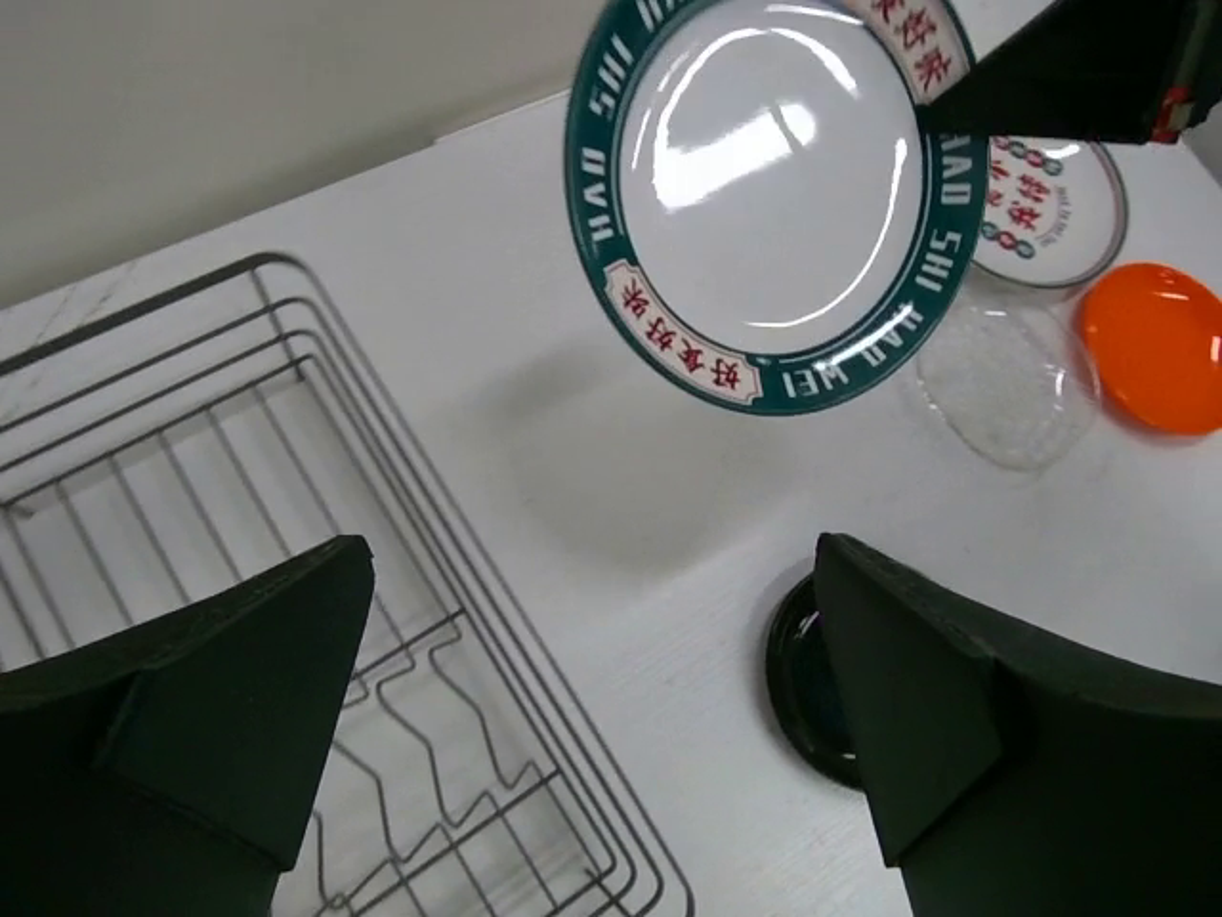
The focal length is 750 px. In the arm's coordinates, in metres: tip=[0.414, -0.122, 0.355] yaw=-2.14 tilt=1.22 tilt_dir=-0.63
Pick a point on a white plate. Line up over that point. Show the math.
White plate: pixel (774, 230)
Going straight down, the gripper lands at: (527, 668)
Gap right in the picture ≈ 0.095 m
Gap up in the picture ≈ 0.174 m
Picture right, in the arm's axes = (cos(yaw), sin(yaw)) = (cos(-2.14), sin(-2.14)) = (-0.539, -0.842)
Picture up, in the arm's axes = (-sin(yaw), cos(yaw)) = (0.842, -0.539)
Move = gap right × picture right + gap up × picture up = 0.095 × (-0.539, -0.842) + 0.174 × (0.842, -0.539) = (0.095, -0.174) m
Goal = tip + move = (0.414, -0.122) + (0.095, -0.174) = (0.509, -0.296) m
Length of the move = √(0.095² + (-0.174)²) = 0.198 m
Lined up before the move (within 0.02 m)? 0.198 ≥ 0.02, so no
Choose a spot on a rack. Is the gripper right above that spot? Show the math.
Rack: pixel (201, 430)
Going straight down, the gripper lands at: (527, 668)
Gap right in the picture ≈ -0.211 m
Gap up in the picture ≈ 0.144 m
Picture right, in the arm's axes = (cos(yaw), sin(yaw)) = (cos(-2.14), sin(-2.14)) = (-0.539, -0.842)
Picture up, in the arm's axes = (-sin(yaw), cos(yaw)) = (0.842, -0.539)
Move = gap right × picture right + gap up × picture up = -0.211 × (-0.539, -0.842) + 0.144 × (0.842, -0.539) = (0.235, 0.100) m
Goal = tip + move = (0.414, -0.122) + (0.235, 0.100) = (0.649, -0.022) m
Length of the move = √(0.235² + 0.100²) = 0.255 m
Lined up (within 0.02 m)? 0.255 ≥ 0.02, so no
